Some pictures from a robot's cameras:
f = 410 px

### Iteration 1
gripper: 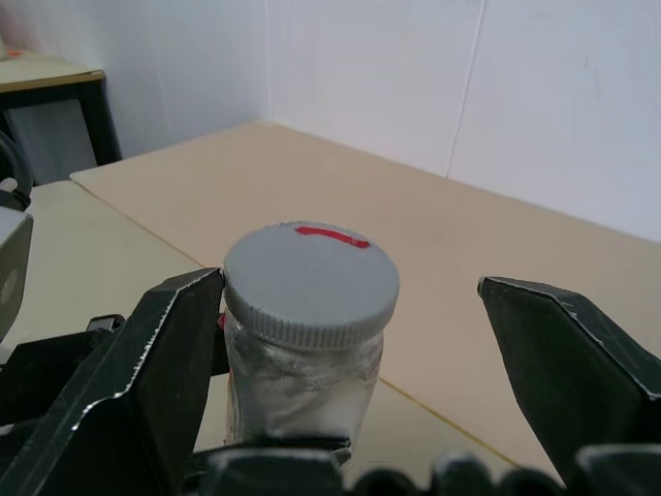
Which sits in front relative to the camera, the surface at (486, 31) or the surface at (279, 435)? The surface at (279, 435).
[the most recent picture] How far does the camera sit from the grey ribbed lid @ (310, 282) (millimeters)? About 92 millimetres.
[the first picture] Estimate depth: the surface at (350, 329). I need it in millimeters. About 83 millimetres.

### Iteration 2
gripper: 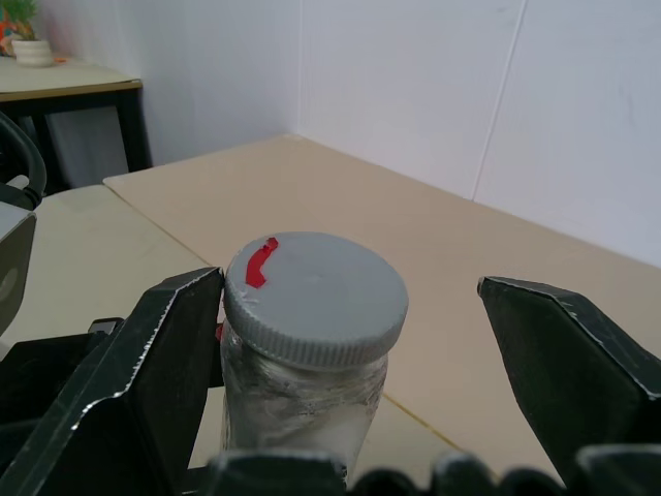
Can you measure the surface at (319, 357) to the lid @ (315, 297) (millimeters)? About 13 millimetres.
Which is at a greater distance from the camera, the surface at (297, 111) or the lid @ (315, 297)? The surface at (297, 111).
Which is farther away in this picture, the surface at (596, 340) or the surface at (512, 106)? The surface at (512, 106).
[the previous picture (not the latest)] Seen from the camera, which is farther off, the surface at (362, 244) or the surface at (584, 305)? The surface at (362, 244).
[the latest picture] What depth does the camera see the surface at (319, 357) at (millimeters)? About 74 millimetres.

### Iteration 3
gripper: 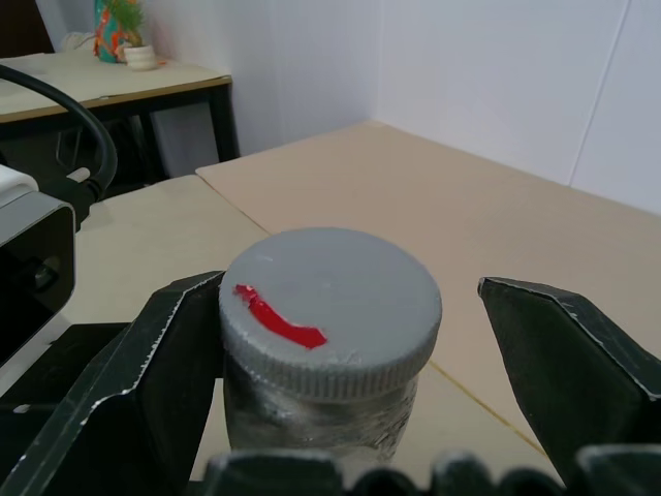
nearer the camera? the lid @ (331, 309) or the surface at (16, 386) The lid @ (331, 309).
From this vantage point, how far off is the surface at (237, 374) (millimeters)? About 74 millimetres.

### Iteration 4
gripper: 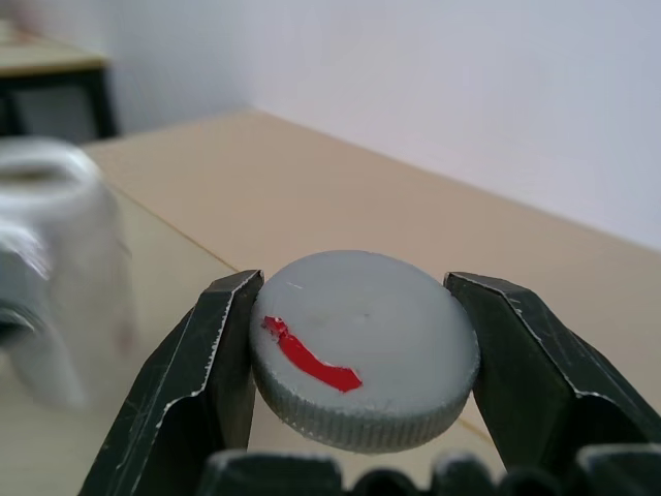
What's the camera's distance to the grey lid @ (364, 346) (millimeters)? About 77 millimetres.
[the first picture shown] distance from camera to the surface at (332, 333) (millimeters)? About 82 millimetres.
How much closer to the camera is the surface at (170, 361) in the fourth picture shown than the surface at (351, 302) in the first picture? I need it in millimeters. 25 millimetres.
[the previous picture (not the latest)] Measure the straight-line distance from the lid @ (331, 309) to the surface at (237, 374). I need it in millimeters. About 21 millimetres.
